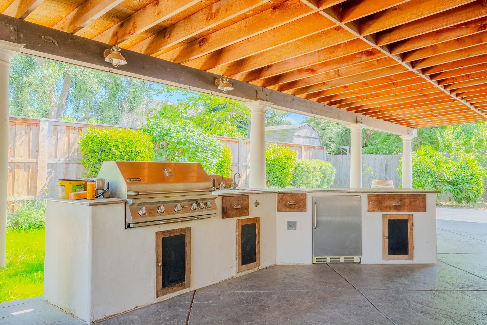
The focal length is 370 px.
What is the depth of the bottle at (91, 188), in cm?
303.4
